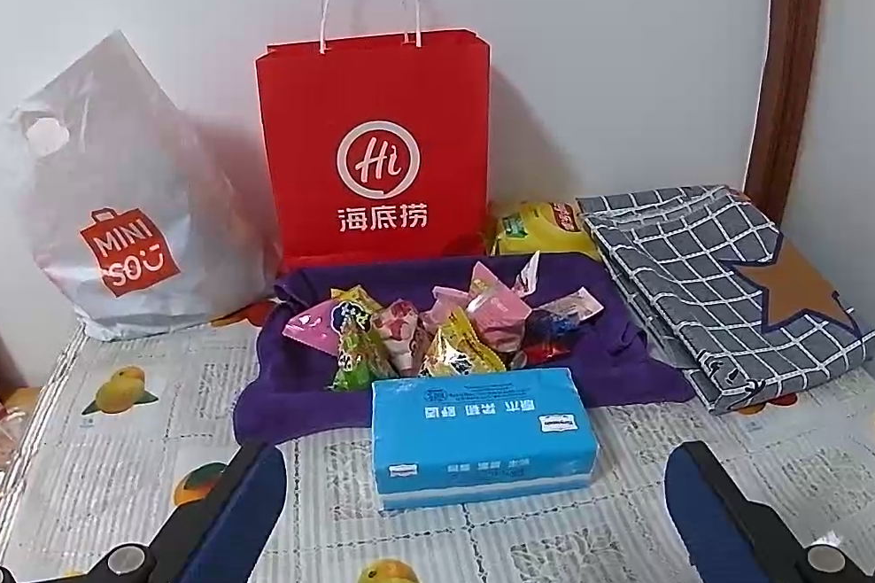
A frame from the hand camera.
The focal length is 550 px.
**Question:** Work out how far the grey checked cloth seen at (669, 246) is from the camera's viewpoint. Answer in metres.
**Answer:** 0.640 metres.

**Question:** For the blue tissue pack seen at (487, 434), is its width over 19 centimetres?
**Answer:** No.

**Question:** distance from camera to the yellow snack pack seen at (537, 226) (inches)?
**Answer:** 25.6 inches.

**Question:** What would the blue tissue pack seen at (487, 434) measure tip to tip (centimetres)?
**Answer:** 15.1 centimetres.

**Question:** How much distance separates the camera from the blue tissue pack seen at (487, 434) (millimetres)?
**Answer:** 362 millimetres.

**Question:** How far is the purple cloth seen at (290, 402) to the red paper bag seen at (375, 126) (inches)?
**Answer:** 10.8 inches.

